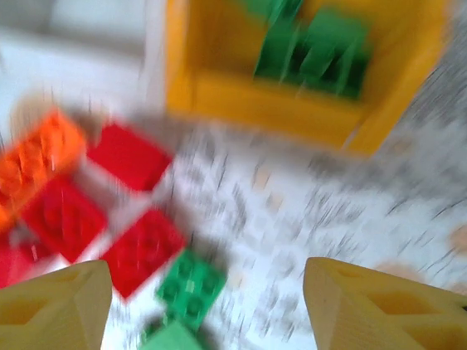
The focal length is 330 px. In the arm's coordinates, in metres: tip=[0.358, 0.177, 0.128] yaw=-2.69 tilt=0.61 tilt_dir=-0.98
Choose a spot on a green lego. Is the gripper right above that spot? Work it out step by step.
Green lego: at (189, 284)
Going straight down, the gripper lands at: (222, 235)
Gap right in the image ~ -0.019 m
Gap up in the image ~ -0.025 m
Image right, in the arm's axes = (cos(yaw), sin(yaw)) = (cos(-2.69), sin(-2.69)) = (-0.900, -0.436)
Image up, in the arm's axes = (-sin(yaw), cos(yaw)) = (0.436, -0.900)
Move = gap right * image right + gap up * image up = -0.019 * (-0.900, -0.436) + (-0.025) * (0.436, -0.900) = (0.006, 0.031) m
New position = tip + move = (0.358, 0.177) + (0.006, 0.031) = (0.364, 0.208) m
Length of the move = sqrt(0.006**2 + 0.031**2) = 0.032 m
Lined up (within 0.02 m)? 0.032 >= 0.02, so no
